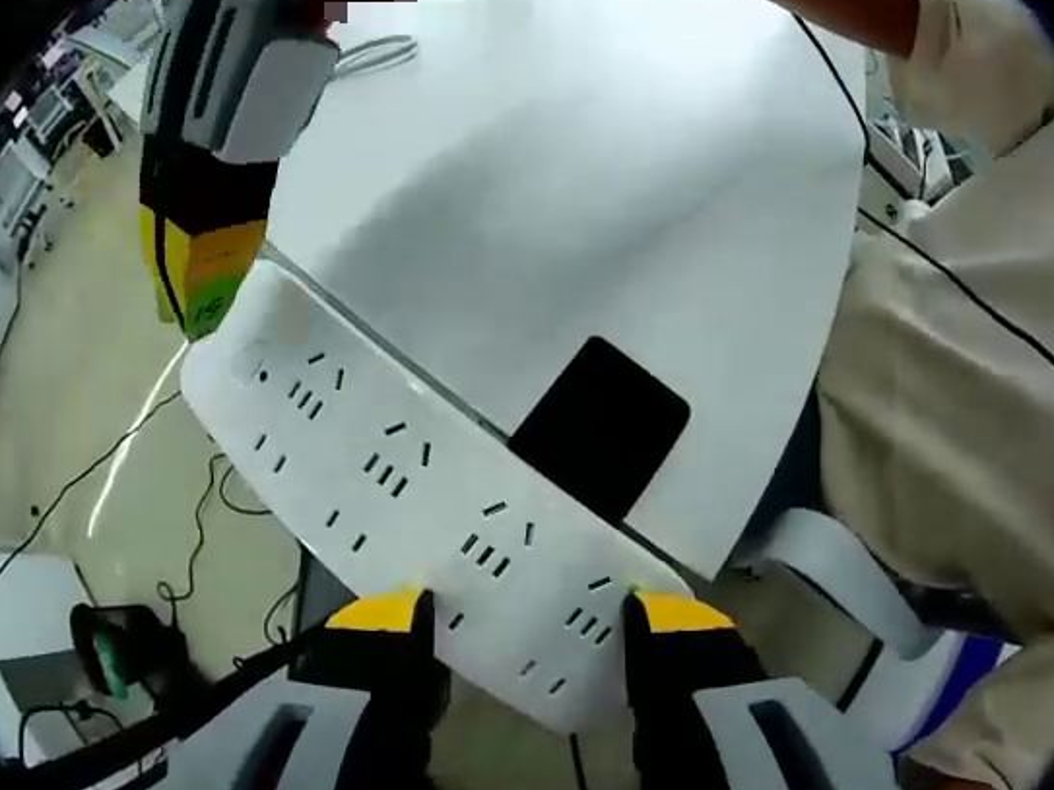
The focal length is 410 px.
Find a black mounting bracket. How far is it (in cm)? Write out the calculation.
Location: (602, 426)
Edge pixels: (549, 388), (656, 469)
Size in pixels = sqrt((656 - 549)**2 + (469 - 388)**2) = 134 px
Actual size ~ 5.0 cm
Distance from the camera = focal length * actual size / size in pixels = 410 * 5.0 / 134 = 15.3 cm
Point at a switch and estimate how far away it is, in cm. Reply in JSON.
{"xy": [253, 358], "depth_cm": 13.5}
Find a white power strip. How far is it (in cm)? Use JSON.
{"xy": [408, 474], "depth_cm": 12.7}
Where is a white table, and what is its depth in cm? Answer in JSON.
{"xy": [592, 154], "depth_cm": 18.1}
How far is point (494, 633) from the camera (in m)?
0.118
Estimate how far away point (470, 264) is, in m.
0.161
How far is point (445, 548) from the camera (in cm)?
12.3
